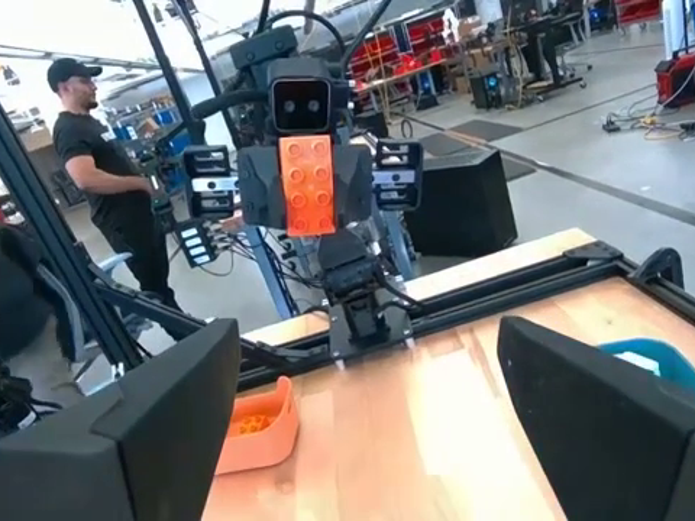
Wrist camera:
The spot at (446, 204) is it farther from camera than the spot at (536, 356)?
yep
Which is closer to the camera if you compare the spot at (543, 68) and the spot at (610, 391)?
the spot at (610, 391)
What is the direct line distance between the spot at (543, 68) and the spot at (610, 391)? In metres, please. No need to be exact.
6.5 metres
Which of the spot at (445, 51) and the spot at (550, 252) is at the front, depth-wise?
the spot at (550, 252)
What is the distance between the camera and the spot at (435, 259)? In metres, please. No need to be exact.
2.8 metres
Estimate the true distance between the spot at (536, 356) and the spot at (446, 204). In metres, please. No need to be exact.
2.6 metres
